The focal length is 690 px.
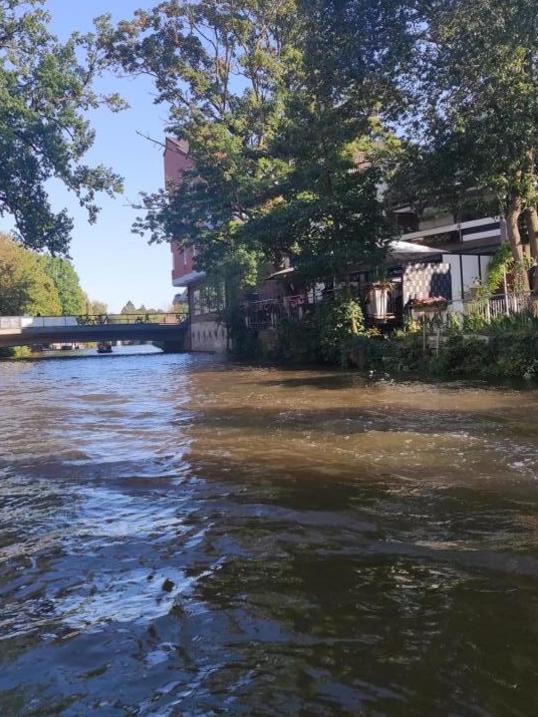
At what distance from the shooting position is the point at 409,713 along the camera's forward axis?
2.75 m

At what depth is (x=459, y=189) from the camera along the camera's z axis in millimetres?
19862

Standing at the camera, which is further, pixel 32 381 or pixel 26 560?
pixel 32 381

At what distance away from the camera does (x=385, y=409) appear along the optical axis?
11.9 metres

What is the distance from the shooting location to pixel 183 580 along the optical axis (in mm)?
4226

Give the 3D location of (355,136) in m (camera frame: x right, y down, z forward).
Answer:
(2.75, -7.05, 21.64)

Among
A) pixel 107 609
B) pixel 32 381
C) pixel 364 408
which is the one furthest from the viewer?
pixel 32 381

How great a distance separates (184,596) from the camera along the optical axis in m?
3.98

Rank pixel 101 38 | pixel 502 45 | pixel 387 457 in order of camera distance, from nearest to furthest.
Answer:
pixel 387 457
pixel 502 45
pixel 101 38

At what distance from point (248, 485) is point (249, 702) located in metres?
3.81

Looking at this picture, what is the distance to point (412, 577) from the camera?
13.7ft

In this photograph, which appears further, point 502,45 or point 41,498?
point 502,45

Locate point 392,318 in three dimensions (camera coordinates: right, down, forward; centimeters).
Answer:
(437, -145, 2462)

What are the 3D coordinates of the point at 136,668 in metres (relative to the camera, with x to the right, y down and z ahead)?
(-0.60, 1.38, 3.15)

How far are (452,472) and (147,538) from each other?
10.8ft

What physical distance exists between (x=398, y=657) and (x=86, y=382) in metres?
20.3

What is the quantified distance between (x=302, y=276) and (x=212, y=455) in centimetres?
1710

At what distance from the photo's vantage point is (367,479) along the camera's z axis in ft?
22.3

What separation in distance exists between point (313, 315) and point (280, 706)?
79.2ft

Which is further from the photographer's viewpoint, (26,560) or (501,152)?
(501,152)

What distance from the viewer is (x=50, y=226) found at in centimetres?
3330

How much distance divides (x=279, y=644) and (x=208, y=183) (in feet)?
93.5

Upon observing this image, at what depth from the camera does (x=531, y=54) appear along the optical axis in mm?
16187
